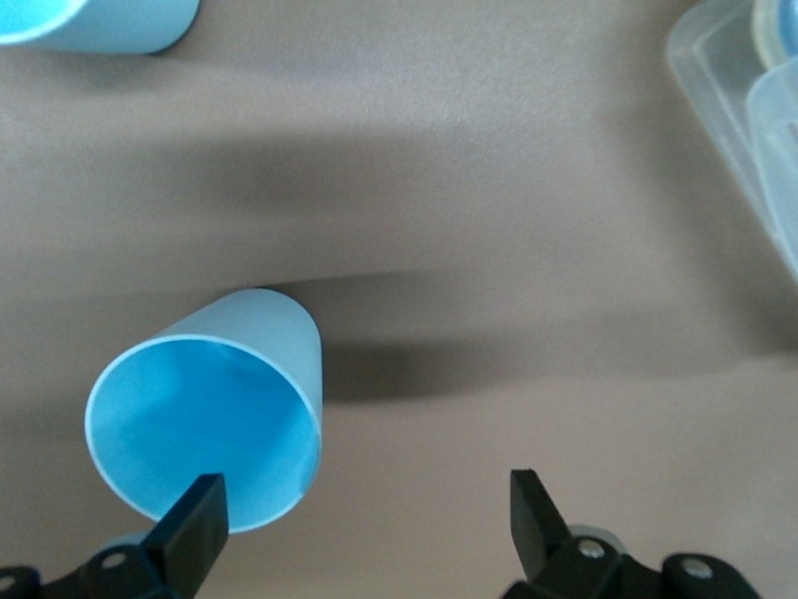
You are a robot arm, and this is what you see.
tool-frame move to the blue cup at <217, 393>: 0.075 meters left, 0.009 meters up and 0.063 meters forward
